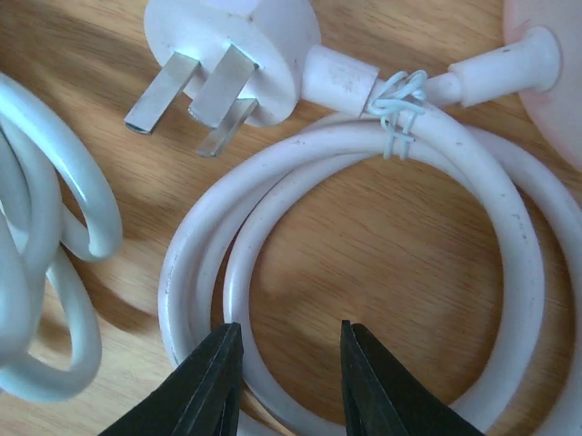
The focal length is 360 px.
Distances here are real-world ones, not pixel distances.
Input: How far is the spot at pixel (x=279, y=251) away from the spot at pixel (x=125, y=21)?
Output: approx. 7.9cm
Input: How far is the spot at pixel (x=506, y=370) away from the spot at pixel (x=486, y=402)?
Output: approx. 1.0cm
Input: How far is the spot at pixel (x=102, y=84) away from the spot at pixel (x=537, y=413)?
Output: approx. 15.3cm
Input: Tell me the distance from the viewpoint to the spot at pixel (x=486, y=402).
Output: approx. 8.6cm
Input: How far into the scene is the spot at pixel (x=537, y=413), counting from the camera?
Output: approx. 9.5cm
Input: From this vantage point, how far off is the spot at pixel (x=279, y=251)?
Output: approx. 10.0cm
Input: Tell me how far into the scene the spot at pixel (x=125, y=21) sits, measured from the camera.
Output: approx. 10.1cm
